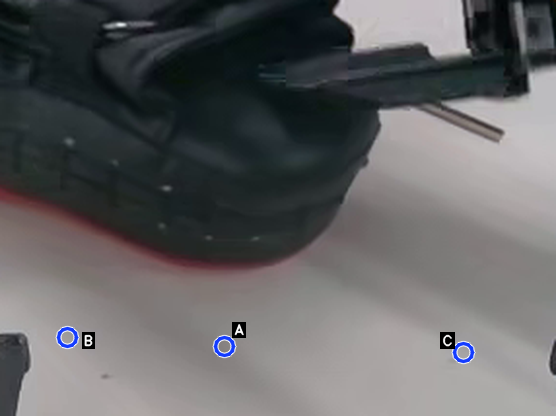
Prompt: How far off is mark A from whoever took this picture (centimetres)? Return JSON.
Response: {"value_cm": 23.6}

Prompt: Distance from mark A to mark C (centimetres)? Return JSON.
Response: {"value_cm": 8.1}

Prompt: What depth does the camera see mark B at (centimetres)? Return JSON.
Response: {"value_cm": 22.5}

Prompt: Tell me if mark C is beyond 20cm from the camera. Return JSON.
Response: {"value": true}

